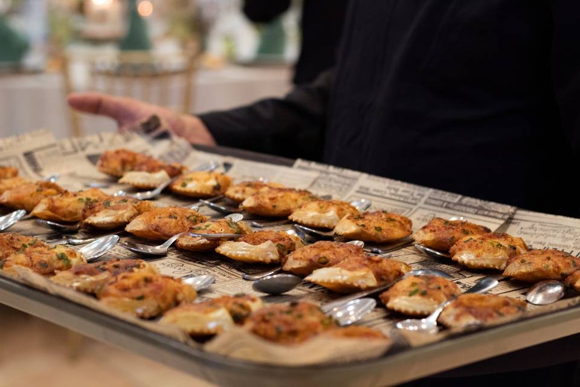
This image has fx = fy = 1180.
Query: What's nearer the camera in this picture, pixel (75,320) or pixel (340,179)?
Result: Pixel (75,320).
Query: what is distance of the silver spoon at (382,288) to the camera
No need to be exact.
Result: 92cm.
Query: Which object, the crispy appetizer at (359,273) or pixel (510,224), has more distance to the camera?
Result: Pixel (510,224).
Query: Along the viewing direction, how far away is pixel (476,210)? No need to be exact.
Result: 115cm.
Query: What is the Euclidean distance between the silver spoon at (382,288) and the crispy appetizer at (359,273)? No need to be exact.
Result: 2cm.
